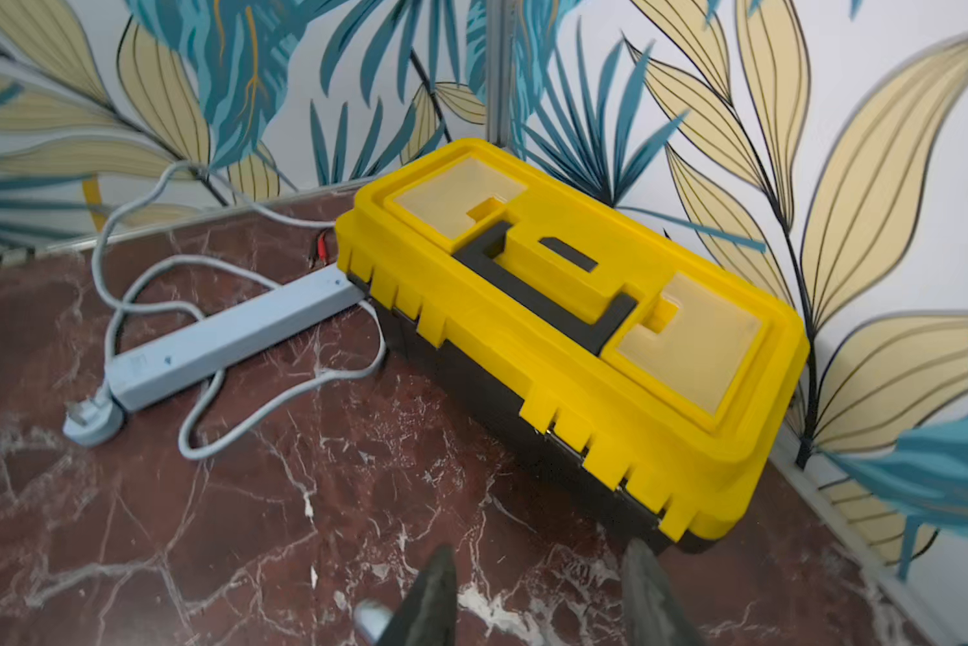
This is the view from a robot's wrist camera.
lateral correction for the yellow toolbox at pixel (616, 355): right
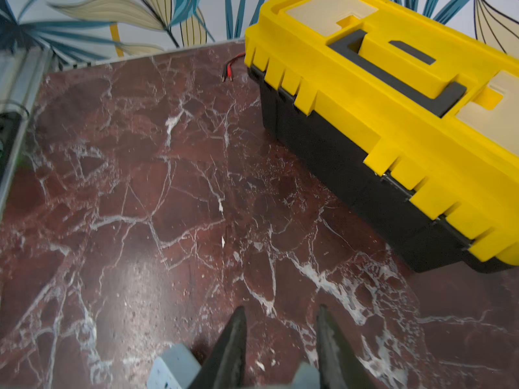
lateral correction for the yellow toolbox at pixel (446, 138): right
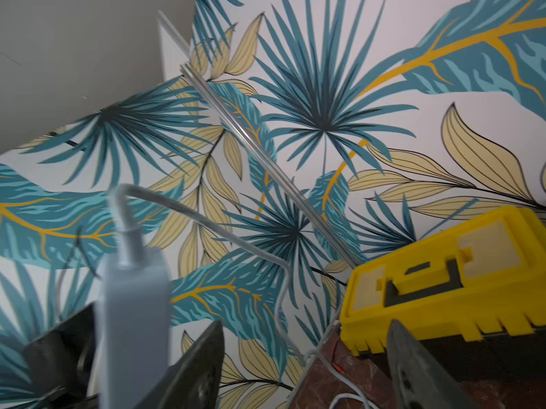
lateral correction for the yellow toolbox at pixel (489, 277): right
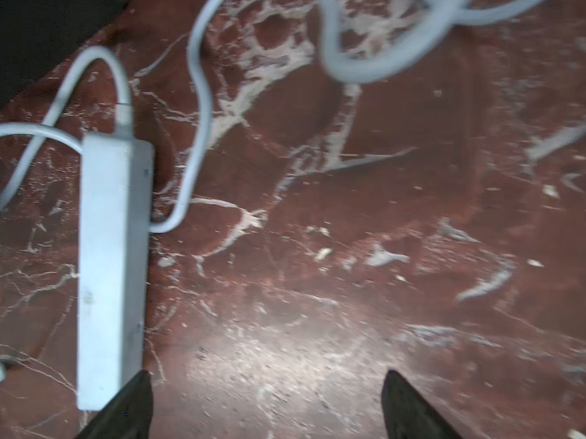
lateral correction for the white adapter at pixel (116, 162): left
